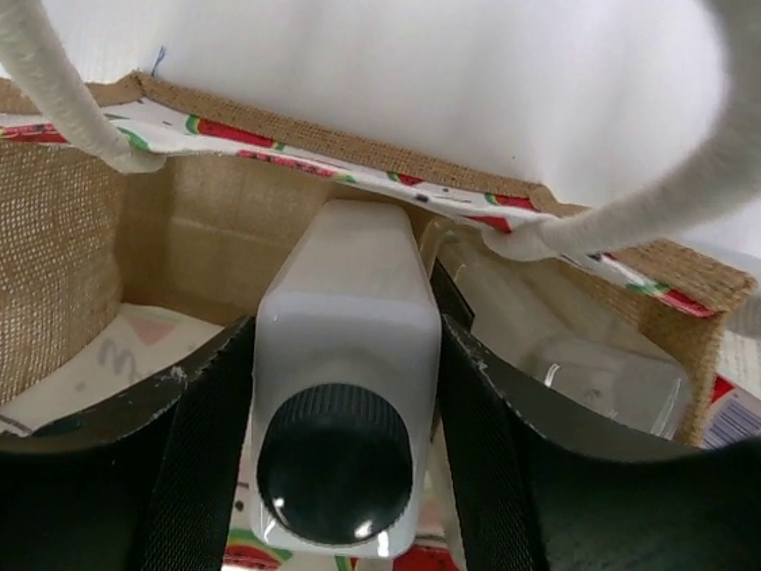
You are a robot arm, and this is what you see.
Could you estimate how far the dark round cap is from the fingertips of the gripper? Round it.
about 5 centimetres
